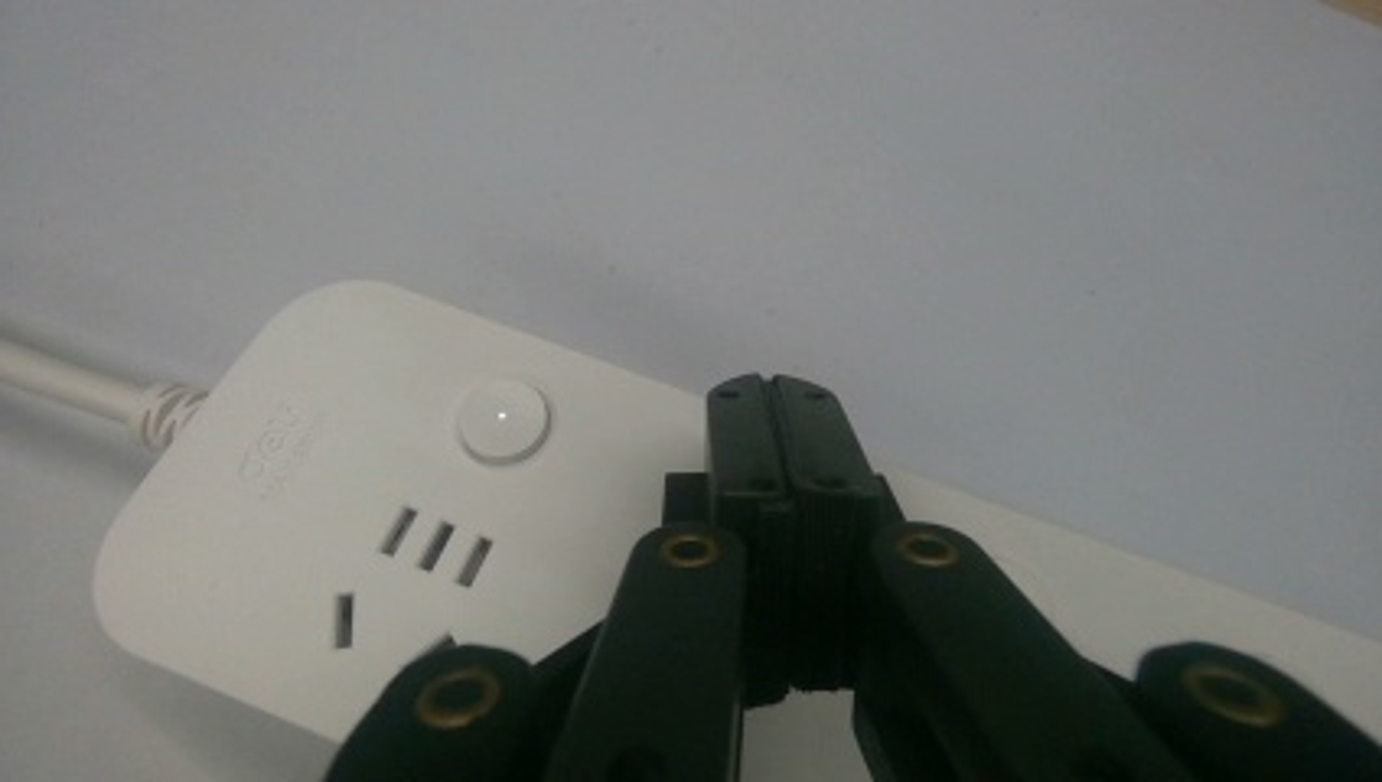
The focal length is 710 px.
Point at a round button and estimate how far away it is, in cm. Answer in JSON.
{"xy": [503, 421], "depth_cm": 11.3}
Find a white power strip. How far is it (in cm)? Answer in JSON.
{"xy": [327, 522], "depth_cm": 10.6}
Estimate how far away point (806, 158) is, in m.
0.188
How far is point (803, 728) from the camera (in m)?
0.081
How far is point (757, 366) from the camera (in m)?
0.160
